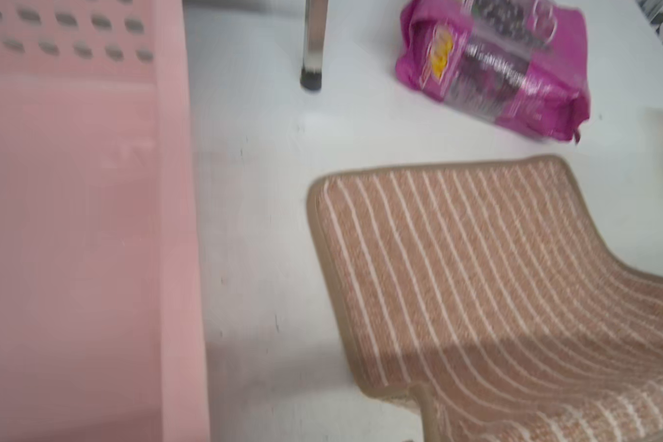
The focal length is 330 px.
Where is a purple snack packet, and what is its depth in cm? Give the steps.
Position in the image: (496, 45)
Edges: (404, 8), (587, 82)
Apparent span = sqrt((587 - 404)^2 + (82 - 8)^2) = 197 px
Real span ≈ 16.6 cm
Distance from the camera = focal length * real span / apparent span = 330 * 16.6 / 197 = 27.8 cm
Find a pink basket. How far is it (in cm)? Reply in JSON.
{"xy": [46, 410], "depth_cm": 15.1}
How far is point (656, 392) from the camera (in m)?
0.17
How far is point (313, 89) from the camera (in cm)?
26.8
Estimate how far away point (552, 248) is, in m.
0.28
